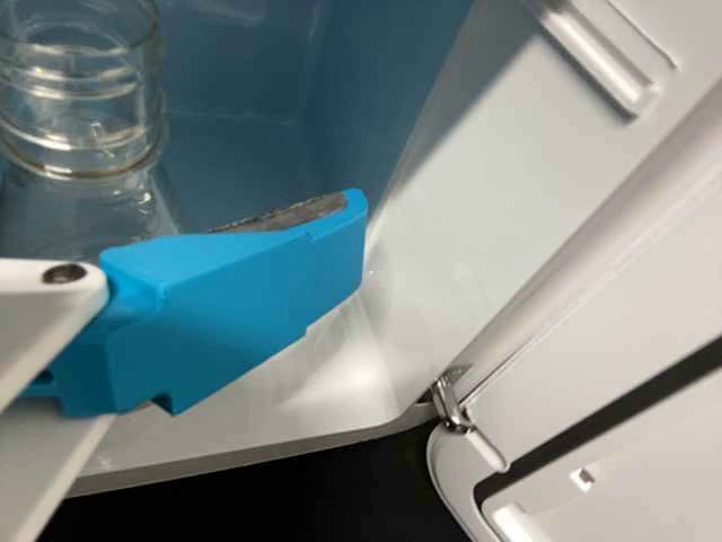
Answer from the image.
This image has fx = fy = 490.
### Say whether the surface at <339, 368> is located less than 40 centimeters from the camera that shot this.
yes

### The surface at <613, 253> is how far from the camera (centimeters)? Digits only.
13.2

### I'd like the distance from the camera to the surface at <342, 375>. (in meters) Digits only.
0.228

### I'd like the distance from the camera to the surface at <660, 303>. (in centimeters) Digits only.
12.7

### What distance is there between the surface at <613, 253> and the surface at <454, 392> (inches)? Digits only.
3.5

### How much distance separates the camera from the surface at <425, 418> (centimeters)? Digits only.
23.3

